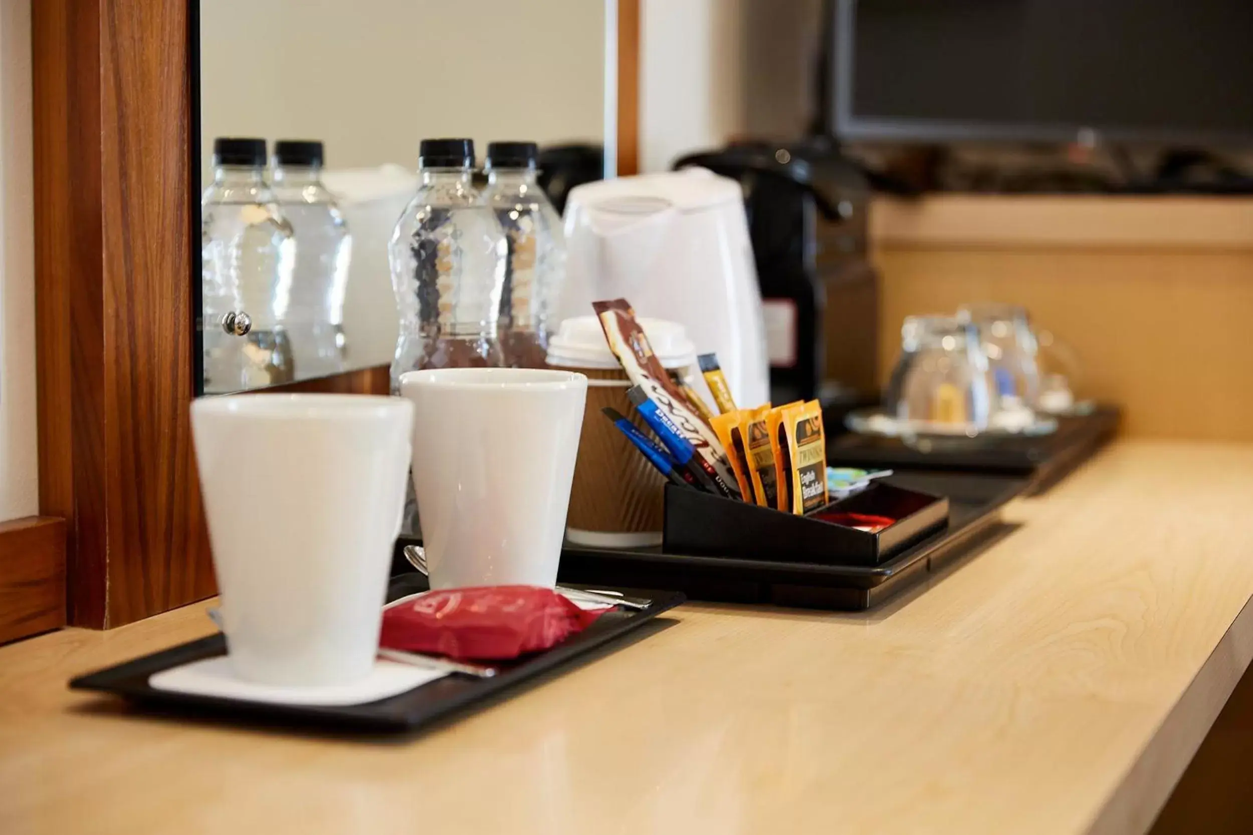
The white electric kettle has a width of one hundred fifty-two millimetres.
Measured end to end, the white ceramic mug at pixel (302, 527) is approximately one hundred ten millimetres.
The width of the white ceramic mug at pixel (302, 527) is seventy-one millimetres.
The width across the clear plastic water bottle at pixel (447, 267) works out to fifty-nine millimetres.
